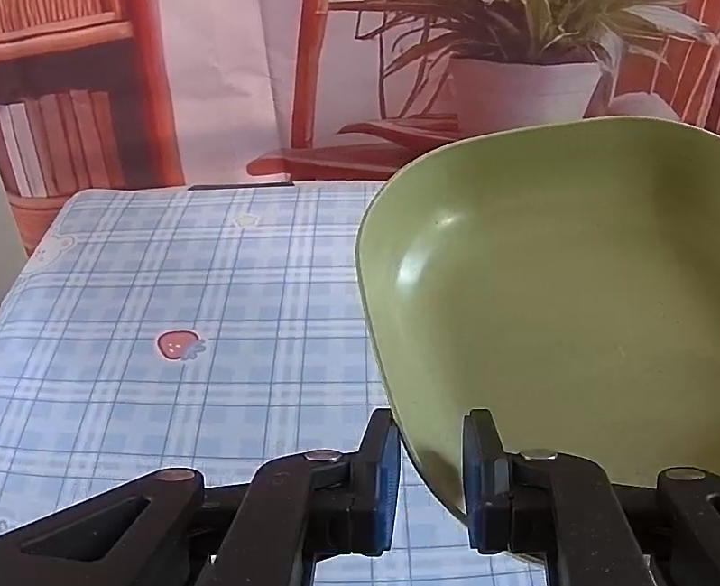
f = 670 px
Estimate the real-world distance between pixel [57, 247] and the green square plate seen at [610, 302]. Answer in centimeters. 42.3
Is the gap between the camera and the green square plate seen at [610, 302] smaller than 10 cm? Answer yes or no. No
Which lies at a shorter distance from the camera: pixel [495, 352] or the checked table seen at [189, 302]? pixel [495, 352]
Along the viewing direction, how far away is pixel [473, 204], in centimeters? 22.4
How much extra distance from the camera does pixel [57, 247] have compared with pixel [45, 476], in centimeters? 15.9
